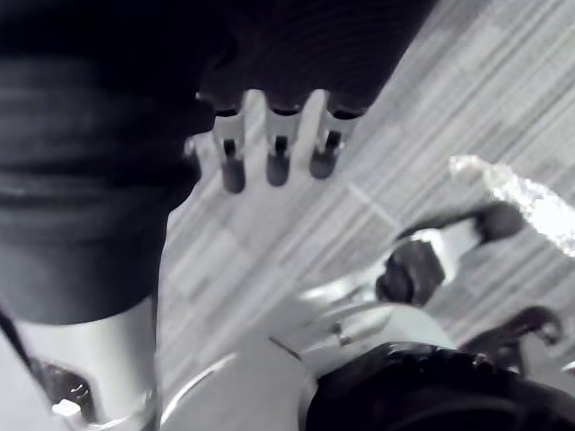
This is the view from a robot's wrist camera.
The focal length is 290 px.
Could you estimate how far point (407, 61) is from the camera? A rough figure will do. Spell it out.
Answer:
five hundred sixteen millimetres
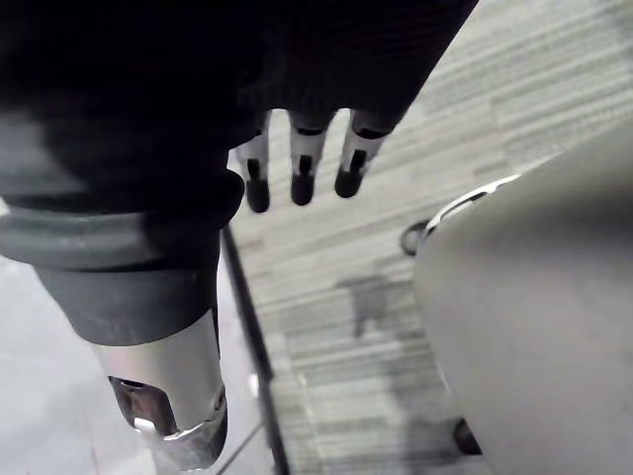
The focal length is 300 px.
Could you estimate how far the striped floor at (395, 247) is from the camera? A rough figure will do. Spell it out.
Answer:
five hundred forty-seven millimetres
